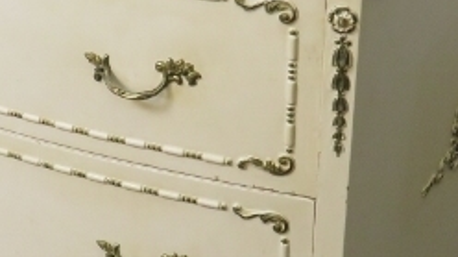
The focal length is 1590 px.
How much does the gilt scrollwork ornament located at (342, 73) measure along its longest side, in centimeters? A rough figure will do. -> Somewhere around 12 centimeters.
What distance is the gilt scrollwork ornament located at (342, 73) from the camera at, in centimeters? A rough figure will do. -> Around 135 centimeters.
